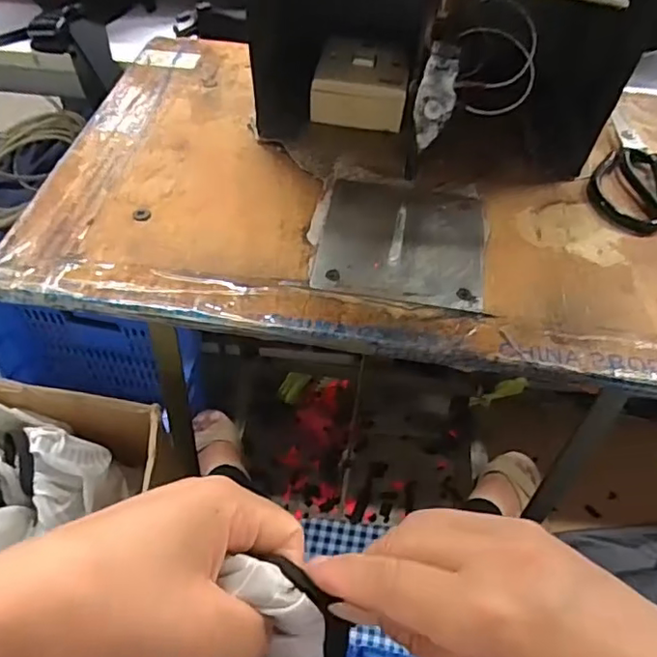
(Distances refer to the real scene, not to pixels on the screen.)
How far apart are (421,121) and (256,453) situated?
98.5cm

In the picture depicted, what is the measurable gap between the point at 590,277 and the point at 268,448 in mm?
882

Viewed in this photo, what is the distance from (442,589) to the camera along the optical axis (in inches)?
7.85

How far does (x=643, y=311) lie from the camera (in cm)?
42.8

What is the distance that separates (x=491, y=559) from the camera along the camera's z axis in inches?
7.97

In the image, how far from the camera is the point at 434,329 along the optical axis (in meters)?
0.405

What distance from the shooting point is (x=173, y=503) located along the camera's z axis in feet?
0.725

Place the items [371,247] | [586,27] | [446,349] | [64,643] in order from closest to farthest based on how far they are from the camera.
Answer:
[64,643] < [446,349] < [371,247] < [586,27]

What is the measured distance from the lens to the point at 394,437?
1.209 metres

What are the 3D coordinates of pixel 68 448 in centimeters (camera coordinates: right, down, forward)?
(-24.0, 11.1, 53.6)

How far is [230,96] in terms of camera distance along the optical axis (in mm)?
585

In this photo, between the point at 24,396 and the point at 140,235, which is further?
the point at 24,396

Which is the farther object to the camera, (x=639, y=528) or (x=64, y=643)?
(x=639, y=528)

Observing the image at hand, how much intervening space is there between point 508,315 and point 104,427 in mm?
387

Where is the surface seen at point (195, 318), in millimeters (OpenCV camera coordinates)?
(-92, -7, 404)

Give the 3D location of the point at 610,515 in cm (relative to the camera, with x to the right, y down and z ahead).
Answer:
(54.6, 36.2, 112.7)

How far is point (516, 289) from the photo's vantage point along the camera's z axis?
0.434 metres

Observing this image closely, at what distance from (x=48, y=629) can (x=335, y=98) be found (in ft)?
1.582

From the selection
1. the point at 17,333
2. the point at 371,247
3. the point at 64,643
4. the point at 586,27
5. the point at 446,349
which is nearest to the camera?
the point at 64,643

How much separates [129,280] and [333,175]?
0.200 meters

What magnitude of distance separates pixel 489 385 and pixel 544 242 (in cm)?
61.2

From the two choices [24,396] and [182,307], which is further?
[24,396]

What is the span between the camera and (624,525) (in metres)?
1.115
